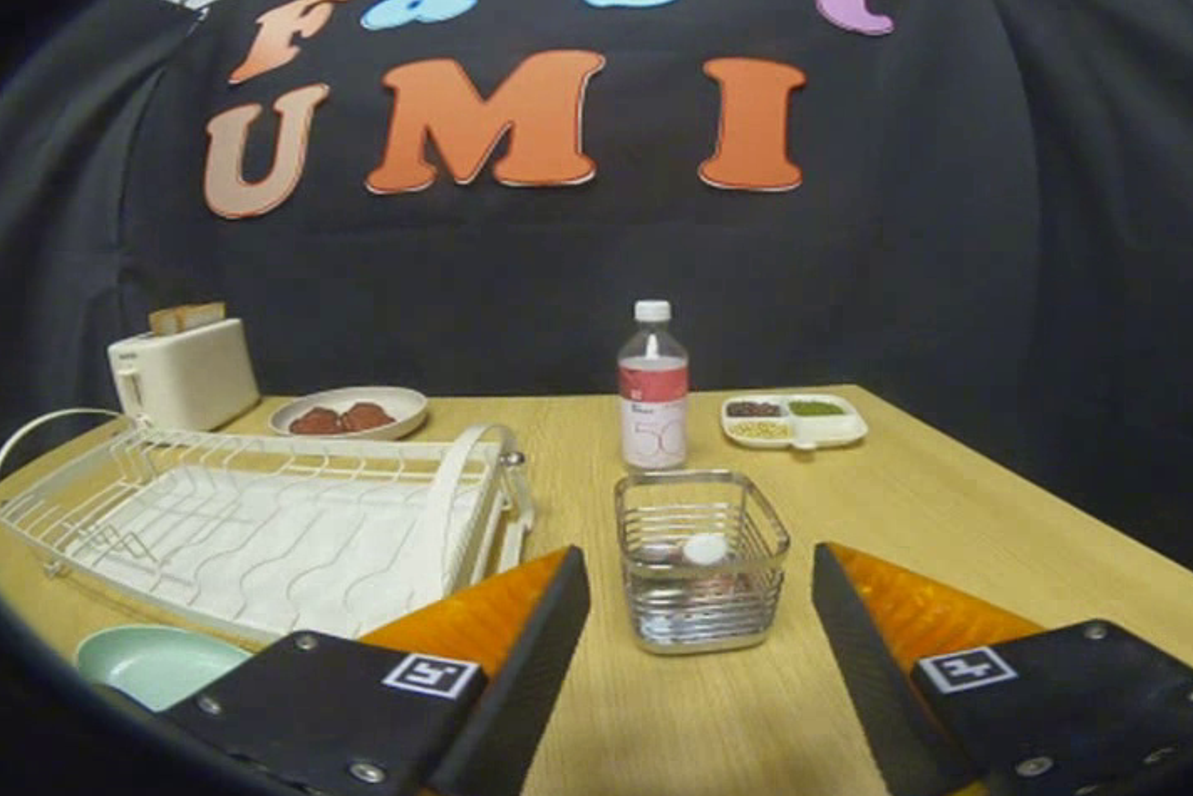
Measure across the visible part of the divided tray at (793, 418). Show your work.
Real size ≈ 16.2 cm
Opposite edges: (721, 422), (865, 422)
Size in pixels = 865 - 721 = 144 px
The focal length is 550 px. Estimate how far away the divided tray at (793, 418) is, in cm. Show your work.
Distance from the camera = focal length · real size / size in pixels = 550 · 16.2 / 144 = 61.9 cm
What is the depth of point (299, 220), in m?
0.658
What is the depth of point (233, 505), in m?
0.335
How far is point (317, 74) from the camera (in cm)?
60.0
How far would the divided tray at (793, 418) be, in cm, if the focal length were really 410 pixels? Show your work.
Distance from the camera = focal length · real size / size in pixels = 410 · 16.2 / 144 = 46.1 cm
